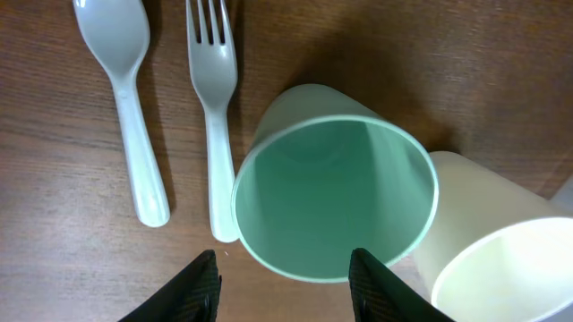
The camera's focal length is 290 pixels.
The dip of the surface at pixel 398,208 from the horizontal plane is 81 degrees.
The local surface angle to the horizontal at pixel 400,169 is 83 degrees.
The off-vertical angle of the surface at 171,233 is 90 degrees.
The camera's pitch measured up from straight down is 28 degrees.
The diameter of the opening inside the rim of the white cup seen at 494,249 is 6.9 cm.
